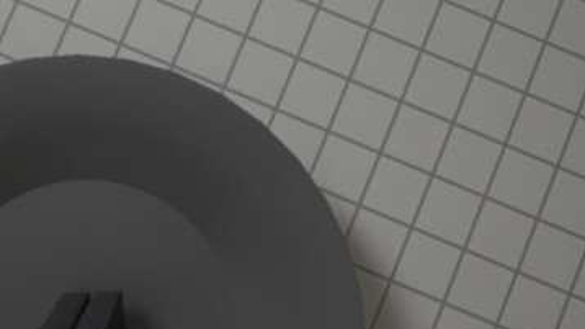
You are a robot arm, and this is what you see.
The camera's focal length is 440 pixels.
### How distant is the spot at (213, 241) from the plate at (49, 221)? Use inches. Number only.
2

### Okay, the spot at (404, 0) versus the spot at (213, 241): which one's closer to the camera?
spot at (213, 241)

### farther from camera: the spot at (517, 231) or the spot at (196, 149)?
spot at (517, 231)

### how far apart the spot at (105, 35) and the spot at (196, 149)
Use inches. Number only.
2

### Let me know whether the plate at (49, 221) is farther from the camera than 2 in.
Yes.

